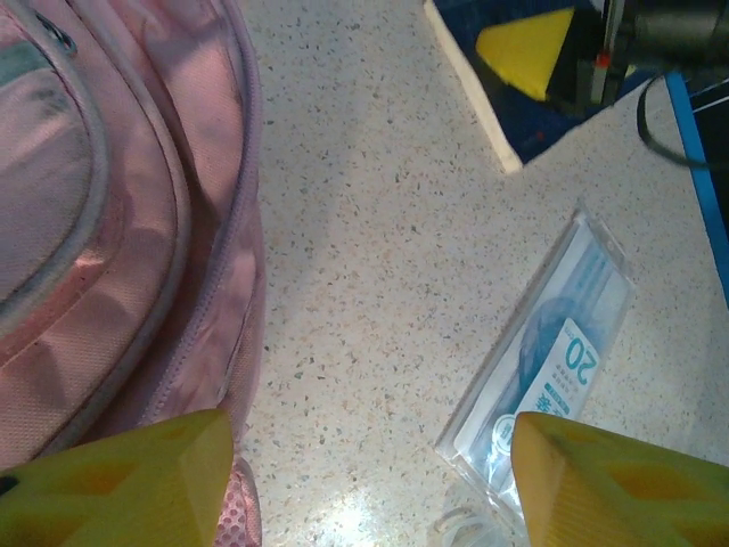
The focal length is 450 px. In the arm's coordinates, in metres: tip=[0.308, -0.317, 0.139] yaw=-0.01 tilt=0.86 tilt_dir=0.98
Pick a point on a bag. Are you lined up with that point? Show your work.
Bag: pixel (114, 228)
Going straight down, the gripper lands at: (220, 399)
Gap right in the image ≈ -0.052 m
Gap up in the image ≈ 0.052 m
Image right, in the arm's axes = (cos(yaw), sin(yaw)) = (cos(-0.01), sin(-0.01)) = (1.000, -0.010)
Image up, in the arm's axes = (-sin(yaw), cos(yaw)) = (0.010, 1.000)
Move = gap right · image right + gap up · image up = -0.052 · (1.000, -0.010) + 0.052 · (0.010, 1.000) = (-0.051, 0.053) m
New position = tip + move = (0.308, -0.317) + (-0.051, 0.053) = (0.257, -0.264) m
Length of the move = √((-0.051)² + 0.053²) = 0.074 m
Lined up (within 0.02 m)? 0.074 ≥ 0.02, so no
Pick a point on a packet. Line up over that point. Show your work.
Packet: pixel (547, 365)
Going straight down, the gripper lands at: (220, 399)
Gap right in the image ≈ 0.215 m
Gap up in the image ≈ 0.017 m
Image right, in the arm's axes = (cos(yaw), sin(yaw)) = (cos(-0.01), sin(-0.01)) = (1.000, -0.010)
Image up, in the arm's axes = (-sin(yaw), cos(yaw)) = (0.010, 1.000)
Move = gap right · image right + gap up · image up = 0.215 · (1.000, -0.010) + 0.017 · (0.010, 1.000) = (0.215, 0.015) m
New position = tip + move = (0.308, -0.317) + (0.215, 0.015) = (0.523, -0.302) m
Length of the move = √(0.215² + 0.015²) = 0.216 m
Already lined up (within 0.02 m)? 0.216 ≥ 0.02, so no
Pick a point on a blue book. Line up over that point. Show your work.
Blue book: pixel (535, 125)
Going straight down, the gripper lands at: (220, 399)
Gap right in the image ≈ 0.212 m
Gap up in the image ≈ 0.192 m
Image right, in the arm's axes = (cos(yaw), sin(yaw)) = (cos(-0.01), sin(-0.01)) = (1.000, -0.010)
Image up, in the arm's axes = (-sin(yaw), cos(yaw)) = (0.010, 1.000)
Move = gap right · image right + gap up · image up = 0.212 · (1.000, -0.010) + 0.192 · (0.010, 1.000) = (0.214, 0.190) m
New position = tip + move = (0.308, -0.317) + (0.214, 0.190) = (0.522, -0.127) m
Length of the move = √(0.214² + 0.190²) = 0.286 m
Already lined up (within 0.02 m)? 0.286 ≥ 0.02, so no
